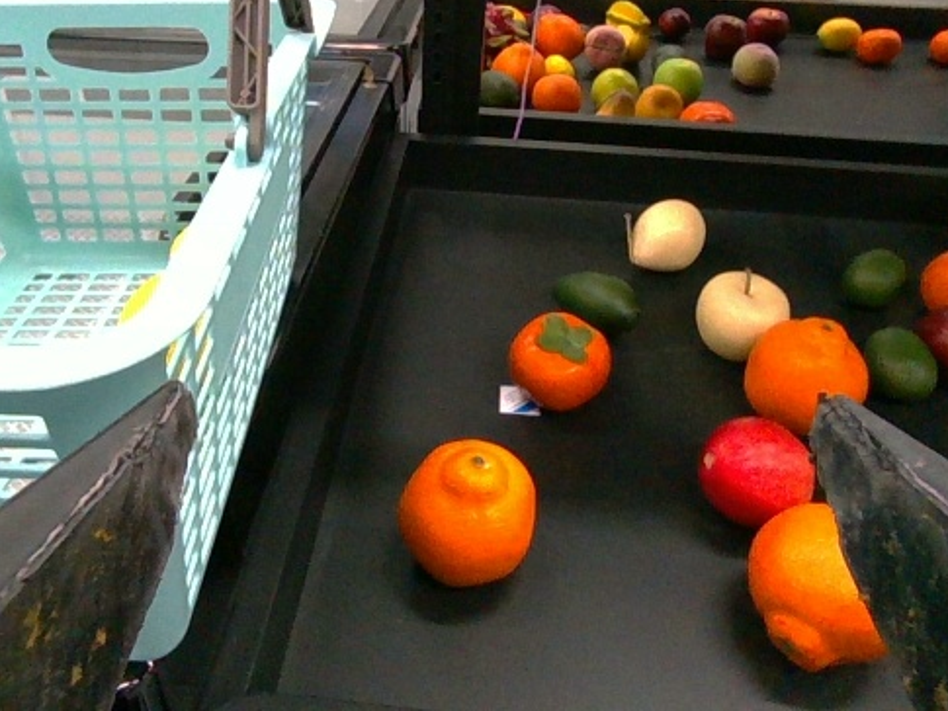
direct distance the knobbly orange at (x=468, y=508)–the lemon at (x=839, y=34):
147.3 centimetres
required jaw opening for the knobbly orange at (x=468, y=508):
9.2 centimetres
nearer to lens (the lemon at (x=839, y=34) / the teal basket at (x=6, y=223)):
the teal basket
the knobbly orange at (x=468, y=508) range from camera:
49.1 centimetres
